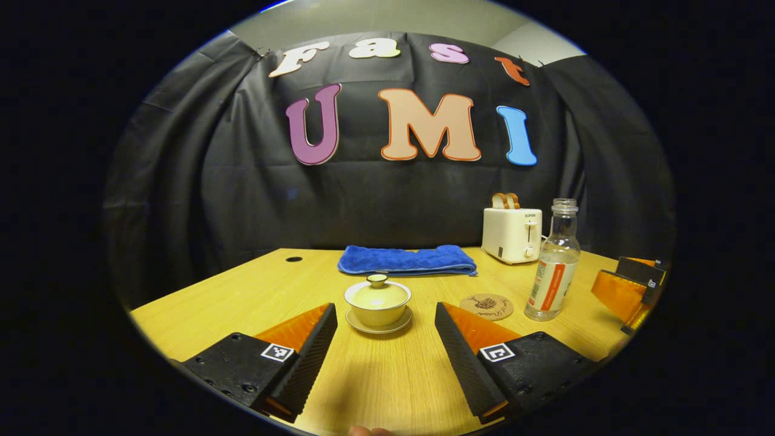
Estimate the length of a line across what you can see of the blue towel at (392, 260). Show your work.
Actual size ≈ 32.9 cm
Endpoints: (339, 260), (473, 260)
Size in the image = 473 − 339 = 134 px
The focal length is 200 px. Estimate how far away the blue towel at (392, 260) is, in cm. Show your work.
Depth = focal length × actual size / size in the image = 200 × 32.9 / 134 = 49.1 cm
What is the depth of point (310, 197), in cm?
65.6
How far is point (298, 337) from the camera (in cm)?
8.5
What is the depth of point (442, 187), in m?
0.627
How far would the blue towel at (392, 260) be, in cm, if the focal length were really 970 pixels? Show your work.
Depth = focal length × actual size / size in the image = 970 × 32.9 / 134 = 238.2 cm
